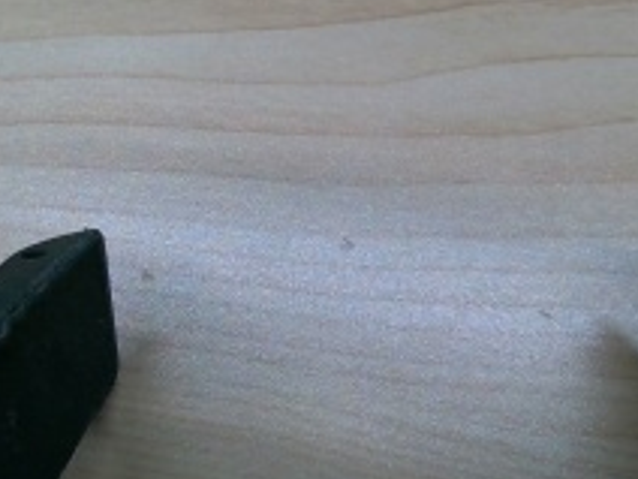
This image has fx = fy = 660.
Give me the depth of point (480, 125). (in cm)
Around 12.1 cm
What's the distance to point (549, 64) from the camera position? (in cm)
Around 12.7 cm
farther from camera: point (260, 456) or point (254, 79)?
Point (254, 79)
Would you say point (115, 239) lies more than 16 cm from where the camera is? Yes or no?
No
What's the depth of point (133, 61) in this frame? (in cm)
Around 12.8 cm
